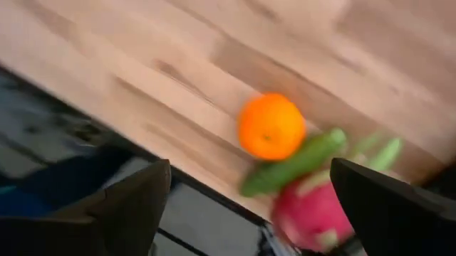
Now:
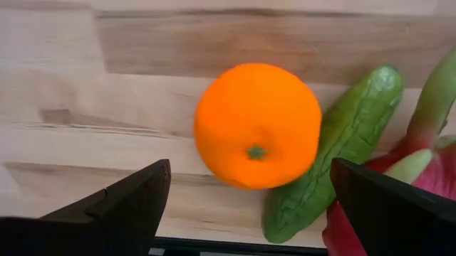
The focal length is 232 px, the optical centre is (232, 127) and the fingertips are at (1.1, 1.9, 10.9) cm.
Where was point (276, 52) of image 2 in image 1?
[294, 95]
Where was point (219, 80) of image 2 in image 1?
[265, 97]
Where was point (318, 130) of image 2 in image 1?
[297, 142]
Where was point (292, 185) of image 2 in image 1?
[270, 165]
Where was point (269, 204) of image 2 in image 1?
[251, 172]
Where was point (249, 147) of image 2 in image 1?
[264, 132]
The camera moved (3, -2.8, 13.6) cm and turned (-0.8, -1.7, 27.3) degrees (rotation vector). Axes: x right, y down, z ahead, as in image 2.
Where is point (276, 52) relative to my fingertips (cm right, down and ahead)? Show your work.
In image 1: (294, 95)
Lens distortion: small
With the camera's turn undone = (294, 95) rotated by (0.8, 1.7, -27.3) degrees = (279, 65)
Disparity in y = 65 - 52 = 13 px
Pixels from centre = 65 - 127 = -62 px
Depth = (focal length · move down - pixels from centre · move ahead) / disparity = (232 · (-2.8) - (-62) · 13.6) / 13 = (-649.6 - (-843.2)) / 13 = 193.6 / 13 = 14.9 cm
Right of the camera = (x - centre x) · depth / focal length = (276 - 232) · 14.9 / 232 = 2.8 cm
Down from the camera = (y - centre y) · depth / focal length = (52 - 127) · 14.9 / 232 = -4.8 cm
From the fingertips = (right, down, depth) - fingertips = (2.8, -4.8, 14.9) - (1.1, 1.9, 10.9) = (1.7, -6.7, 4.0) cm
Would the fingertips close on that exact spot? no
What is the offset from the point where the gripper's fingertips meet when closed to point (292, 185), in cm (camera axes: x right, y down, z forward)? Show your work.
In image 1: (270, 165)
Lens distortion: small
With the camera's turn undone = (270, 165) rotated by (0.8, 1.7, -27.3) degrees = (289, 139)
Disparity in y = 139 - 185 = -46 px
Pixels from centre = 139 - 127 = 12 px
Depth = (focal length · move down - pixels from centre · move ahead) / disparity = (232 · (-2.8) - 12 · 13.6) / (-46) = (-649.6 - 163.2) / (-46) = -812.8 / (-46) = 17.7 cm
Right of the camera = (x - centre x) · depth / focal length = (292 - 232) · 17.7 / 232 = 4.6 cm
Down from the camera = (y - centre y) · depth / focal length = (185 - 127) · 17.7 / 232 = 4.4 cm
From the fingertips = (right, down, depth) - fingertips = (4.6, 4.4, 17.7) - (1.1, 1.9, 10.9) = (3.5, 2.5, 6.8) cm
Would the fingertips close on that exact spot? no
